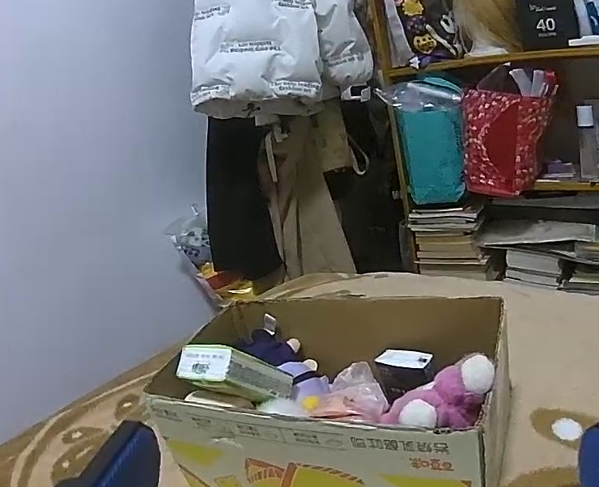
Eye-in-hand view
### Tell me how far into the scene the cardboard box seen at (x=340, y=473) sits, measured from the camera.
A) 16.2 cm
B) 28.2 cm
B

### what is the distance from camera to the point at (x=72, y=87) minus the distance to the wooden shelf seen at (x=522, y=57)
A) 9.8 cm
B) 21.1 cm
B

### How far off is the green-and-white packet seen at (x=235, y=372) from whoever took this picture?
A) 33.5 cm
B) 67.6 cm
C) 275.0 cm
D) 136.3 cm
A

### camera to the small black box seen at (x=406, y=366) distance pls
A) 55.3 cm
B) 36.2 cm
B

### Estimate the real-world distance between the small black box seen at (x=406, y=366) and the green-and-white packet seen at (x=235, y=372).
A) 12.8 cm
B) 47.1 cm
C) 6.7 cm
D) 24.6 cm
A

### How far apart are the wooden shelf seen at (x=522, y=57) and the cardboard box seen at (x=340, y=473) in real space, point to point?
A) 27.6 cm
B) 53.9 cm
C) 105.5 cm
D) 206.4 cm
C

